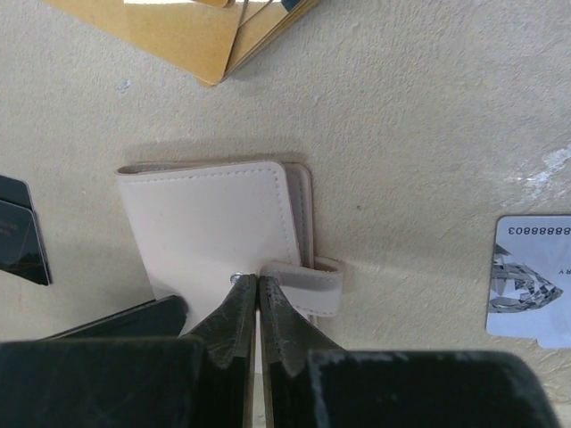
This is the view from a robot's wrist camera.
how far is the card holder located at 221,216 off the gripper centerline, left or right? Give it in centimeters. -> Left 1.5 centimeters
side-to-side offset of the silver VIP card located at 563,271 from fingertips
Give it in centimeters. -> Right 10.5 centimeters
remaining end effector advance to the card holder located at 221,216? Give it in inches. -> About 0.9 inches
